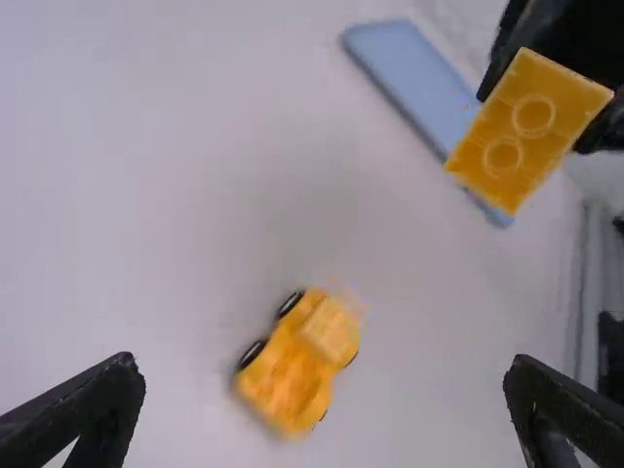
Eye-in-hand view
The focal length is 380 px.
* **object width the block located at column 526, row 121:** 3.0 centimeters
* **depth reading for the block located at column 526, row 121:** 12.1 centimeters
